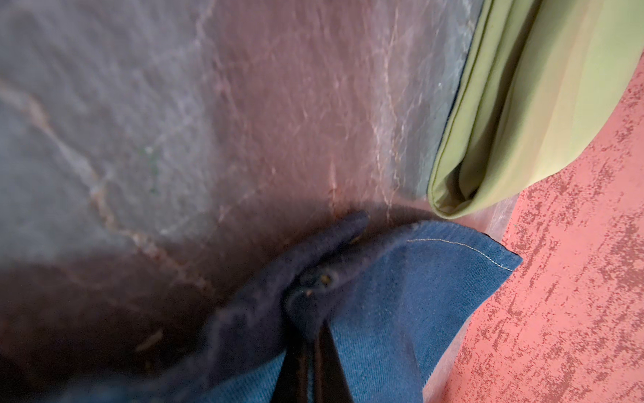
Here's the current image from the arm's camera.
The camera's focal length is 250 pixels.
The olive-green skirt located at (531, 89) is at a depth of 10.0 centimetres.
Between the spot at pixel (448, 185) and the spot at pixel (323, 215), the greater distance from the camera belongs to the spot at pixel (448, 185).
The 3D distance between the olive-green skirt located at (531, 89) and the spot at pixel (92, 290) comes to 15.1 centimetres.
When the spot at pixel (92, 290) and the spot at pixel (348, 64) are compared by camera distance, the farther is the spot at pixel (348, 64).
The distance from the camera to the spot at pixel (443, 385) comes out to 52.1 centimetres.
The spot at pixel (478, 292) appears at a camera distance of 21.2 centimetres.
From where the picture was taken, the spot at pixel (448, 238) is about 16.7 centimetres away.
